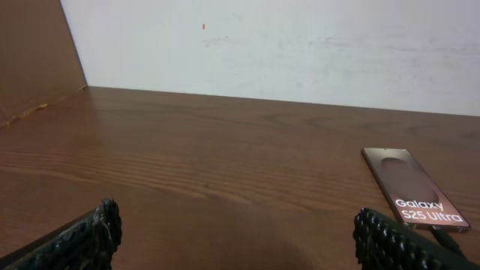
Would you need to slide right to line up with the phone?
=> Yes
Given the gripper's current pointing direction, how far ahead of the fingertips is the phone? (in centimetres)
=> 16.2 cm
